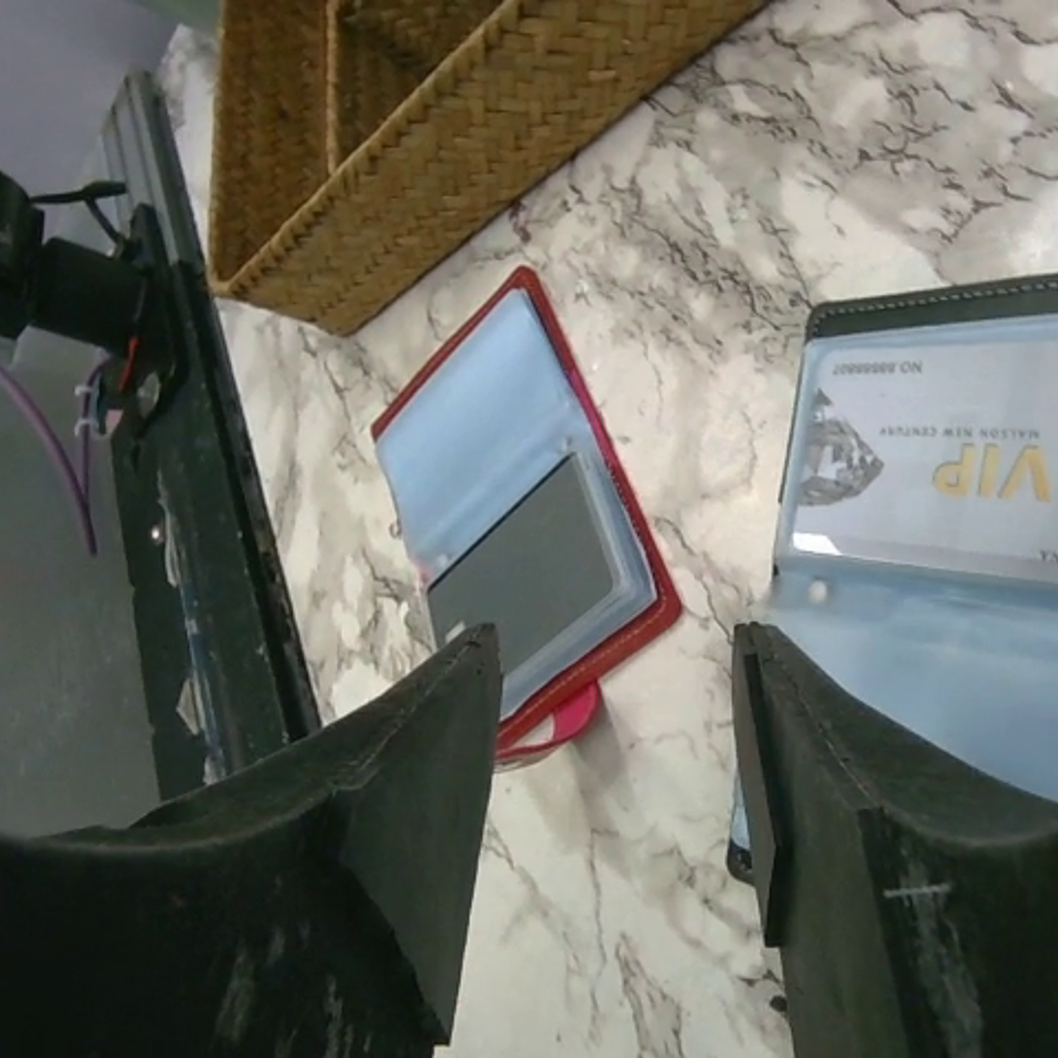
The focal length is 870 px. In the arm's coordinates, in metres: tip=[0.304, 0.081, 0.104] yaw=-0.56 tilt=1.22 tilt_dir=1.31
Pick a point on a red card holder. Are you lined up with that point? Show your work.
Red card holder: at (565, 704)
Going straight down, the gripper lands at: (862, 679)
Error right in the picture ≈ -0.103 m
Error up in the picture ≈ -0.002 m
Picture right, in the arm's axes = (cos(yaw), sin(yaw)) = (cos(-0.56), sin(-0.56)) = (0.847, -0.531)
Picture up, in the arm's axes = (-sin(yaw), cos(yaw)) = (0.531, 0.847)
Move = error right × picture right + error up × picture up = -0.103 × (0.847, -0.531) + (-0.002) × (0.531, 0.847) = (-0.088, 0.053) m
New position = tip + move = (0.304, 0.081) + (-0.088, 0.053) = (0.216, 0.134) m
Distance to move = √((-0.088)² + 0.053²) = 0.103 m
Lined up (within 0.02 m)? 0.103 ≥ 0.02, so no
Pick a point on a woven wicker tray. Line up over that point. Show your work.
Woven wicker tray: at (344, 188)
Going straight down, the gripper lands at: (862, 679)
Error right in the picture ≈ -0.165 m
Error up in the picture ≈ 0.187 m
Picture right, in the arm's axes = (cos(yaw), sin(yaw)) = (cos(-0.56), sin(-0.56)) = (0.847, -0.531)
Picture up, in the arm's axes = (-sin(yaw), cos(yaw)) = (0.531, 0.847)
Move = error right × picture right + error up × picture up = -0.165 × (0.847, -0.531) + 0.187 × (0.531, 0.847) = (-0.040, 0.246) m
New position = tip + move = (0.304, 0.081) + (-0.040, 0.246) = (0.264, 0.327) m
Distance to move = √((-0.040)² + 0.246²) = 0.249 m
Lined up before moving (within 0.02 m)? 0.249 ≥ 0.02, so no
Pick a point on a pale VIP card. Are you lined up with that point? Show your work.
Pale VIP card: at (990, 457)
Going straight down, the gripper lands at: (862, 679)
Error right in the picture ≈ 0.042 m
Error up in the picture ≈ 0.046 m
Picture right, in the arm's axes = (cos(yaw), sin(yaw)) = (cos(-0.56), sin(-0.56)) = (0.847, -0.531)
Picture up, in the arm's axes = (-sin(yaw), cos(yaw)) = (0.531, 0.847)
Move = error right × picture right + error up × picture up = 0.042 × (0.847, -0.531) + 0.046 × (0.531, 0.847) = (0.060, 0.017) m
New position = tip + move = (0.304, 0.081) + (0.060, 0.017) = (0.364, 0.098) m
Distance to move = √(0.060² + 0.017²) = 0.062 m
Lined up (within 0.02 m)? 0.062 ≥ 0.02, so no
